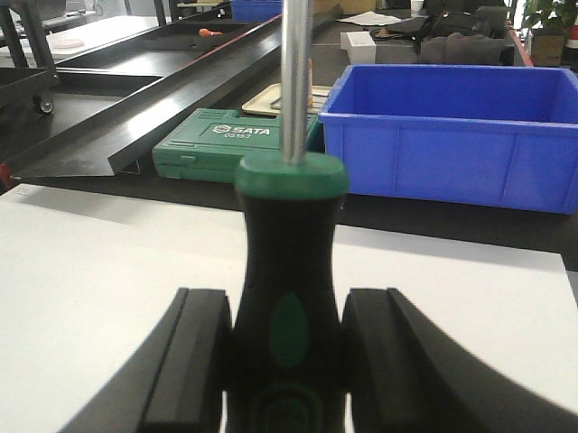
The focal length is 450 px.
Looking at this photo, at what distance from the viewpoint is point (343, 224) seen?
88.3cm

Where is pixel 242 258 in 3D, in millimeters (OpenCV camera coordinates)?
(-82, 105, 816)

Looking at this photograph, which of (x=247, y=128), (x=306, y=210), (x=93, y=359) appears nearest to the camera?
(x=306, y=210)

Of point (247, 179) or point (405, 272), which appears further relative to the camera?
point (405, 272)

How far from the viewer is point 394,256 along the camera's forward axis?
0.79 meters

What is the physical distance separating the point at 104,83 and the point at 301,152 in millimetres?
2141

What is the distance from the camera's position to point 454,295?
0.70m

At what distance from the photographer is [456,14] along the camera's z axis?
74.69 inches

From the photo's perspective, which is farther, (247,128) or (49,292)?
(247,128)

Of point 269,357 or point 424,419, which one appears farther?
point 269,357

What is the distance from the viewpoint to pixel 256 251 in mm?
99

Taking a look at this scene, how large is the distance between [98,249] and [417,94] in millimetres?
788

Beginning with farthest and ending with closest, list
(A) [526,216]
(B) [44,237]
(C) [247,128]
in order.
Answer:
1. (C) [247,128]
2. (B) [44,237]
3. (A) [526,216]

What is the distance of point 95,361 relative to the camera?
633 mm

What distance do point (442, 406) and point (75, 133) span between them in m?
1.30

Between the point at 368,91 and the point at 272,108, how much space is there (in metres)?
0.35

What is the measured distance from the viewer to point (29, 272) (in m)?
0.81

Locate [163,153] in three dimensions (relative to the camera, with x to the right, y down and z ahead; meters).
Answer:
(-0.272, -0.104, 0.981)

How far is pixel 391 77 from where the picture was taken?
42.16 inches

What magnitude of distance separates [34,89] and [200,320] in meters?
1.81

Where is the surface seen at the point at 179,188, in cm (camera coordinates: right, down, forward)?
(-24.2, -2.8, 100.1)

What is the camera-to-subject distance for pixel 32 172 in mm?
1030

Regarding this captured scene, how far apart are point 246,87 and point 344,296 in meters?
1.01
